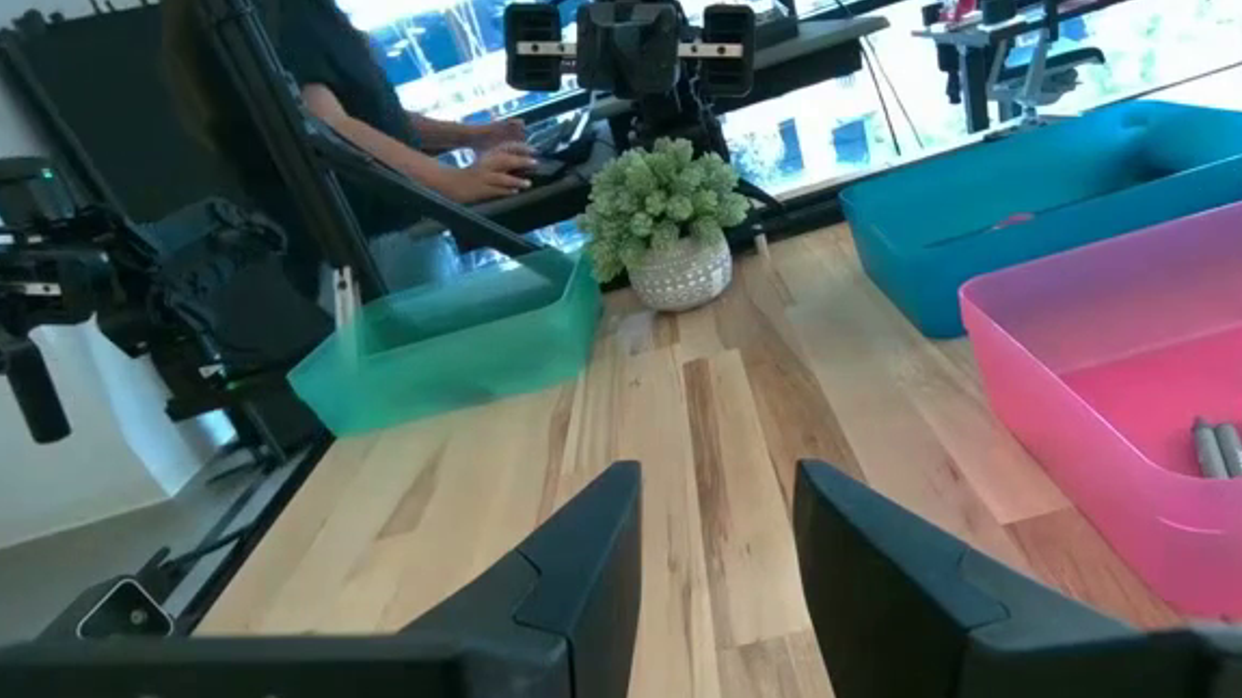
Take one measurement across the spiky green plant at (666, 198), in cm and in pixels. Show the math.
Actual span ≈ 14.1 cm
Edge pixels: (581, 228), (736, 174)
Span in the image = √((736 - 581)² + (228 - 174)²) = 164 px
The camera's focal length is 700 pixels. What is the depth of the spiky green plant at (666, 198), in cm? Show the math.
Depth = focal length · actual span / span in the image = 700 · 14.1 / 164 = 60.2 cm
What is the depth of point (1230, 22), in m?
2.58
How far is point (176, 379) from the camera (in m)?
0.79
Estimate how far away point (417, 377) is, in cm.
57.8
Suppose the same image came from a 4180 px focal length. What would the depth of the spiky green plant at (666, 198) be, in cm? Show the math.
Depth = focal length · actual span / span in the image = 4180 · 14.1 / 164 = 359.4 cm
